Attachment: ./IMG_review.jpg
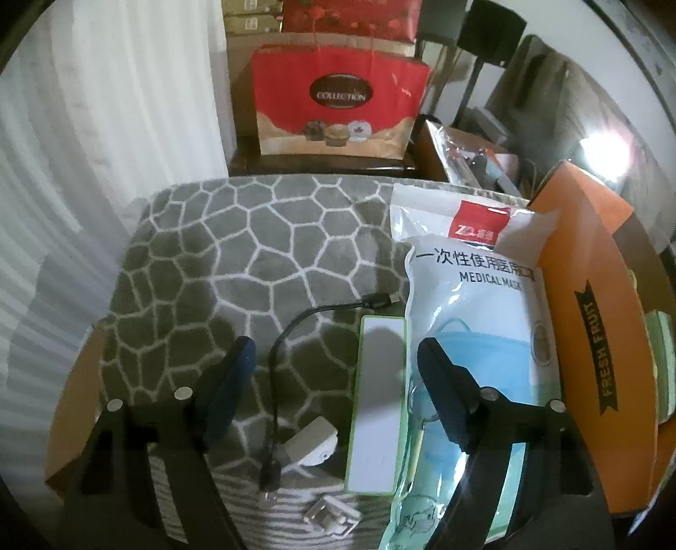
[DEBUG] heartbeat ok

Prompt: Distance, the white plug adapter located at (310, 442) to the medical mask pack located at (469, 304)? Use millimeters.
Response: About 119 millimeters, straight-line.

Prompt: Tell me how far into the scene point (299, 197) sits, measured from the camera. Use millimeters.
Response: 207 millimeters.

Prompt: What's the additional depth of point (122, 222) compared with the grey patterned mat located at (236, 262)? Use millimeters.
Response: It's 38 millimeters deeper.

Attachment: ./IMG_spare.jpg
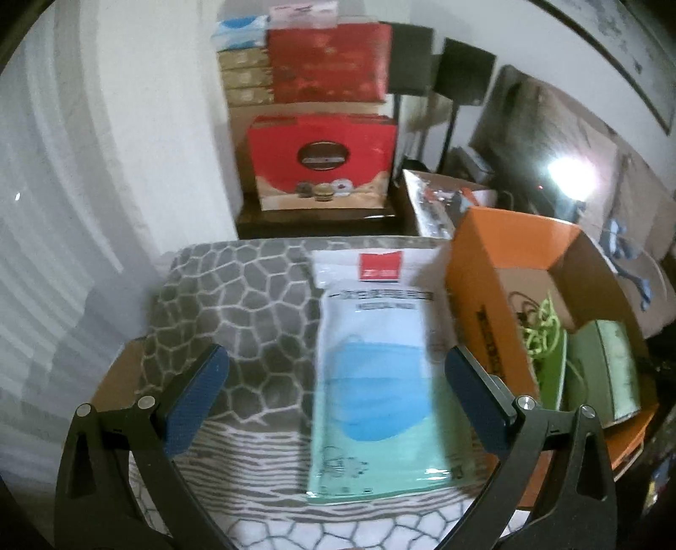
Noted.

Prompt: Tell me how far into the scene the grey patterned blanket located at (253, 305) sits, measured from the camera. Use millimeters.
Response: 276 millimeters.

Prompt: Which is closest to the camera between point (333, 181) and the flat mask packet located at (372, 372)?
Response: The flat mask packet located at (372, 372), it seems.

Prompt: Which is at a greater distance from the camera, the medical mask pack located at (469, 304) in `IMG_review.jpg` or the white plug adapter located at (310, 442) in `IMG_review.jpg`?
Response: The medical mask pack.

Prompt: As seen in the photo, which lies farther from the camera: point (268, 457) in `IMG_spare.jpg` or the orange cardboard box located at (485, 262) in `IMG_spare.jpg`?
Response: The orange cardboard box located at (485, 262) in `IMG_spare.jpg` is more distant.

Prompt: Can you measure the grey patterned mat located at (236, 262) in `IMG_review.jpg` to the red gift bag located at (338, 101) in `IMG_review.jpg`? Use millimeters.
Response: Somewhere around 408 millimeters.

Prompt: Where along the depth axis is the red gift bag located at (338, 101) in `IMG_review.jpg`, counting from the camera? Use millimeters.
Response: Roughly 420 millimeters from the viewpoint.

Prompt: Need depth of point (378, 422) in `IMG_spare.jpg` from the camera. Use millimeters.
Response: The depth is 184 millimeters.

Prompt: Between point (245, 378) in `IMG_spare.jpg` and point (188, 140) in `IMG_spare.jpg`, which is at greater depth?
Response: Probably point (188, 140) in `IMG_spare.jpg`.

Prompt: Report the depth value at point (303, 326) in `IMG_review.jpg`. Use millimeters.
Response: That's 156 millimeters.

